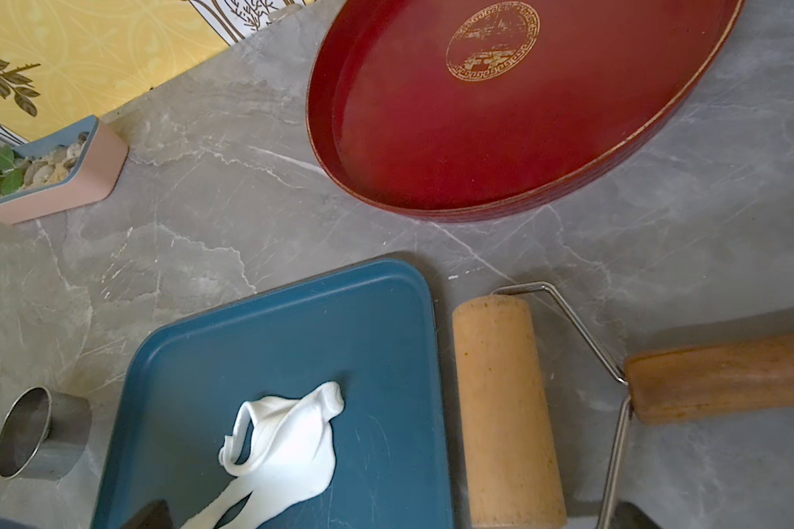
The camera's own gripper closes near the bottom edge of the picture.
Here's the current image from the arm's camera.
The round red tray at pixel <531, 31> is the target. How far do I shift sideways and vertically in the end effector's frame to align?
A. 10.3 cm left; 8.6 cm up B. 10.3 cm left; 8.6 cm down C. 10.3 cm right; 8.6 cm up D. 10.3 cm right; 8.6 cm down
C
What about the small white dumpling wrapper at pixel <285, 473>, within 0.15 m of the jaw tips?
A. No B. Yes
A
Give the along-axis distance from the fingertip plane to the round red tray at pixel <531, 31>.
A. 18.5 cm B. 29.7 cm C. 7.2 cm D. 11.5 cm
B
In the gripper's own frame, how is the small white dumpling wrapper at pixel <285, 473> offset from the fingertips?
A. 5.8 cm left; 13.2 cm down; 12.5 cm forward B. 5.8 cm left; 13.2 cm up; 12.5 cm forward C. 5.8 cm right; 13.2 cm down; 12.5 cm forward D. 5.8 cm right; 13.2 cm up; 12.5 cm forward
A
